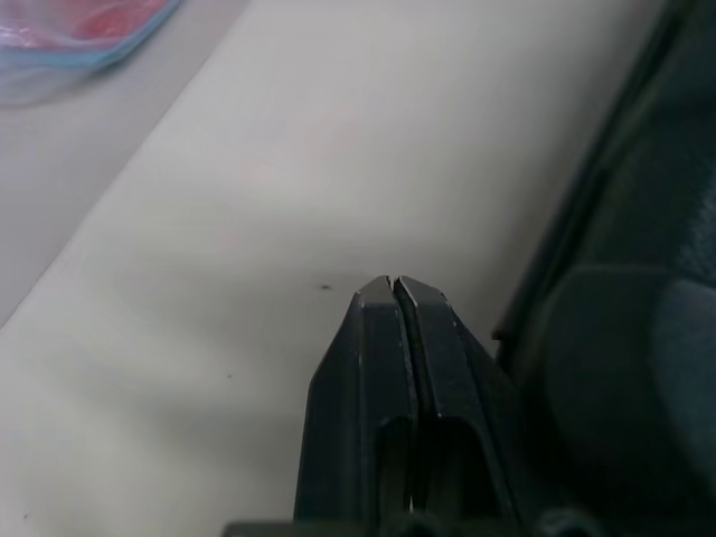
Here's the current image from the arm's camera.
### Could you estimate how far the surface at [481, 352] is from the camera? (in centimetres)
Roughly 6.9 centimetres from the viewpoint.

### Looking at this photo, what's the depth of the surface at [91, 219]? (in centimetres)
Somewhere near 14.5 centimetres.

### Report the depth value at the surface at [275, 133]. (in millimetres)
Somewhere near 145 millimetres.

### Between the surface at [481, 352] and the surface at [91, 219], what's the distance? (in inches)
My estimate is 5.3 inches.

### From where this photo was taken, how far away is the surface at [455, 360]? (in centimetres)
6.6 centimetres, roughly.

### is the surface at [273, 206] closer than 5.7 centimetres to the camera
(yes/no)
no

